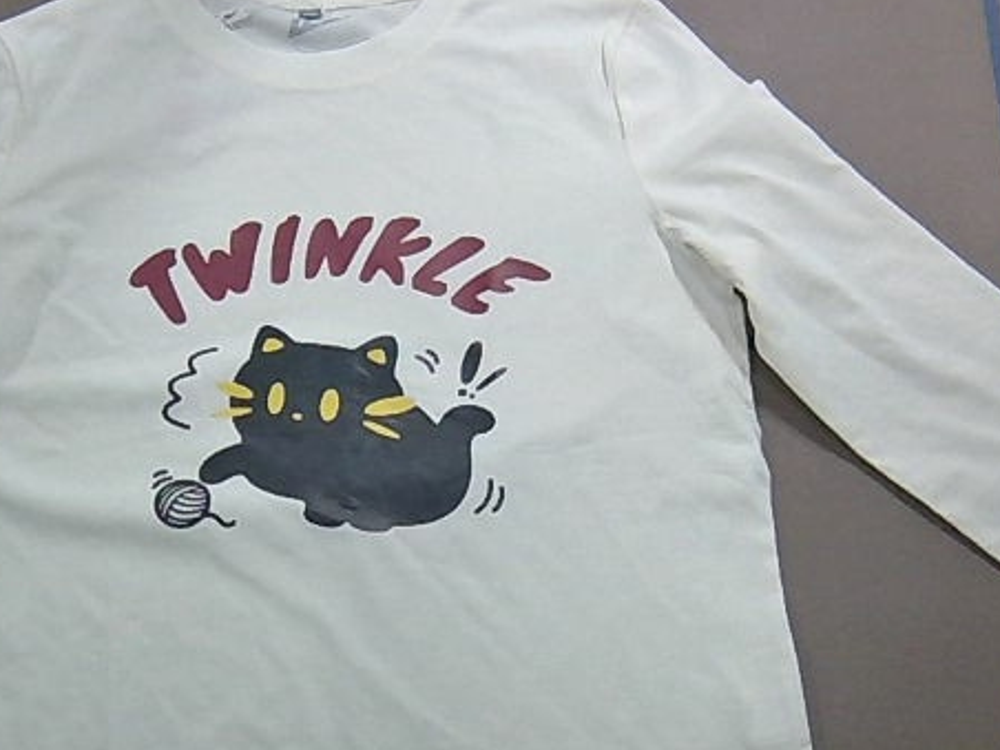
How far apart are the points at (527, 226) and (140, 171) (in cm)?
23.6
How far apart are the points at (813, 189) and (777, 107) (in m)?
0.065
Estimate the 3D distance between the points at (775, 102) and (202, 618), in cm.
47.8
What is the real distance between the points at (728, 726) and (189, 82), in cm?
50.5
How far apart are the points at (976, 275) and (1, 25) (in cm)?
61.7
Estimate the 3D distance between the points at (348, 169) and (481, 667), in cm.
31.9
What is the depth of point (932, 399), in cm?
89.1
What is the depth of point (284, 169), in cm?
93.9
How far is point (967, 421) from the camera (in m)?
0.888
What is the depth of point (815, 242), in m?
0.926
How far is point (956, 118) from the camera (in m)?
0.965
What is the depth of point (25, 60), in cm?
95.6
